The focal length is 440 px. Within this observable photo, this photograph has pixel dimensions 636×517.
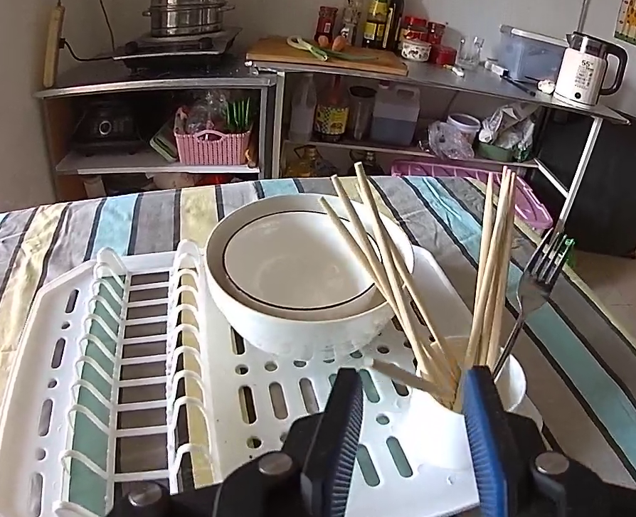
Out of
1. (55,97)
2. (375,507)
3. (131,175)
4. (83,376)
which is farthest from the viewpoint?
(131,175)

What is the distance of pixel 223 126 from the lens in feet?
3.902

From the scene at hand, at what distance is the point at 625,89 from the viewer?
1.498m

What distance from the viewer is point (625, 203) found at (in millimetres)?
1601

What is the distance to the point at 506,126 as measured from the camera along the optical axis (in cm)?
148.9

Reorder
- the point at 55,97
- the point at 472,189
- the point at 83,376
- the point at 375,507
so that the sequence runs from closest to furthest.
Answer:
the point at 375,507 → the point at 83,376 → the point at 472,189 → the point at 55,97

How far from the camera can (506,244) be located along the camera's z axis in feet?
0.853

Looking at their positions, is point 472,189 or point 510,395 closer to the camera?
point 510,395

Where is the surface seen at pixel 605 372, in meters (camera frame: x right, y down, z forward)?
(0.258, 0.106, 0.328)

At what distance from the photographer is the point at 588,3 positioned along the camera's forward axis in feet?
4.202

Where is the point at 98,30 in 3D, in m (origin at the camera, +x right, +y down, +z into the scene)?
(-0.830, -0.795, 1.273)

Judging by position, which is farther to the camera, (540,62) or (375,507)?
(540,62)

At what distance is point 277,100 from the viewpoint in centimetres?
115.5

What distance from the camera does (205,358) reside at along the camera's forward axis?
323 millimetres

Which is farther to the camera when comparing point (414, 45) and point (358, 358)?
point (414, 45)

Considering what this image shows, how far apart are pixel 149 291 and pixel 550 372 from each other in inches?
14.39

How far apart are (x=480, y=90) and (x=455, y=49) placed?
39.3cm

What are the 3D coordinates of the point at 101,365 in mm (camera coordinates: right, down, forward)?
(-174, 80, 308)

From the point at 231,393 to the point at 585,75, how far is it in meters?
1.319

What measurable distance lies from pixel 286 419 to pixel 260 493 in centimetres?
22.3

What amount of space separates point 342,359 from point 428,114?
1.435m

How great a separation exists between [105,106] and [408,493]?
1.336 metres

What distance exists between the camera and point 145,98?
50.03 inches
